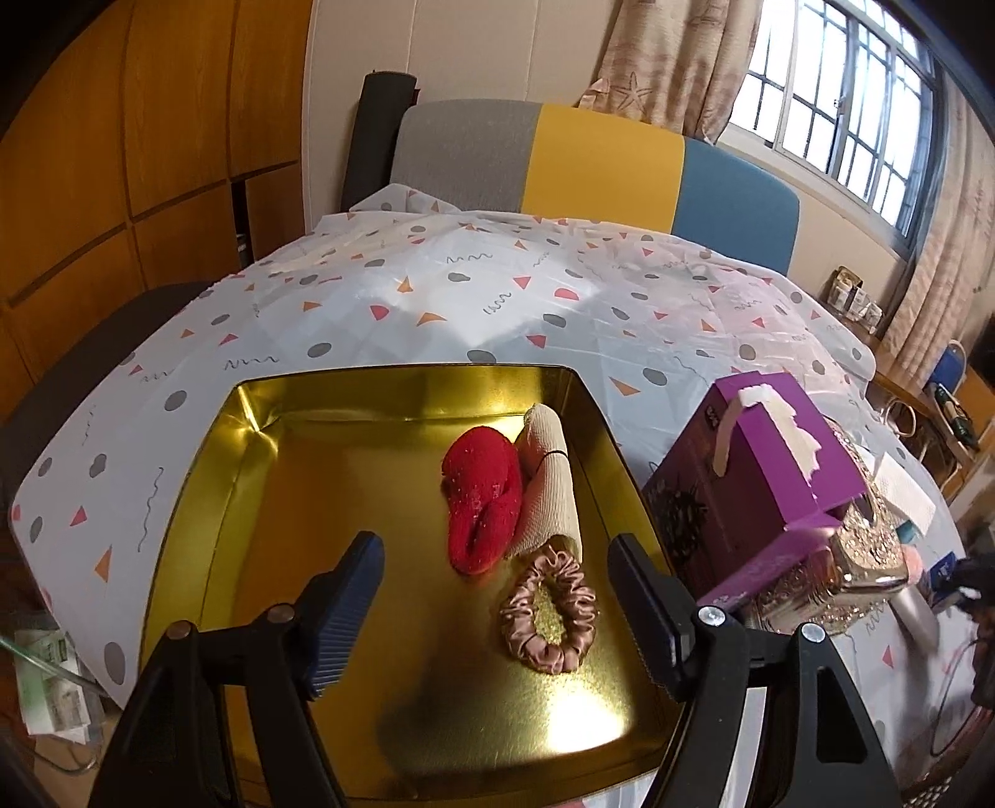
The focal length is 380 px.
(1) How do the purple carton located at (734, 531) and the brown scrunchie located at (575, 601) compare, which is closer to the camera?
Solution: The purple carton.
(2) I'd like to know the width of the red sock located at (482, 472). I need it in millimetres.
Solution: About 45 mm.
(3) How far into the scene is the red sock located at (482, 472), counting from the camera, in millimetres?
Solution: About 228 mm.
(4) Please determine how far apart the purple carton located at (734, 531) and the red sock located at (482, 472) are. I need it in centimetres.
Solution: About 14.7 cm.
